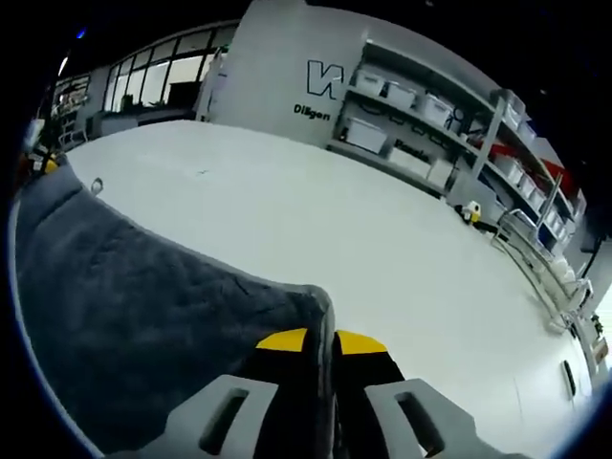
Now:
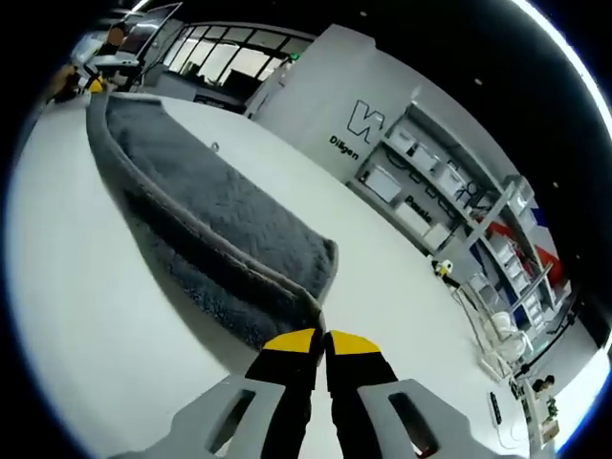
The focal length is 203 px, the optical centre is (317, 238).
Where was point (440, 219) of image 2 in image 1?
[437, 155]
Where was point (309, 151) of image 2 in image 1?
[277, 129]
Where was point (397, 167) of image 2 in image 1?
[374, 114]
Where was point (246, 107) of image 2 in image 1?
[195, 112]
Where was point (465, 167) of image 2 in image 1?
[445, 94]
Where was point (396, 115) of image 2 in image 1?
[354, 61]
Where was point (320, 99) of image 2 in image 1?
[269, 74]
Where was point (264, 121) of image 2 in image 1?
[219, 118]
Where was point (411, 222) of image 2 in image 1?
[409, 166]
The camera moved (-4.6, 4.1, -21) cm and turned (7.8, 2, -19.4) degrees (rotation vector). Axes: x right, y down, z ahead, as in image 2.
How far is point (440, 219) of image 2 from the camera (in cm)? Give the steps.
Same point in image 1: (437, 155)
Lens distortion: too large to triangulate
Depth: about 239.2 cm
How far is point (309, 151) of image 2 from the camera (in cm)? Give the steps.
Same point in image 1: (277, 129)
Lens distortion: too large to triangulate
Depth: about 260.9 cm
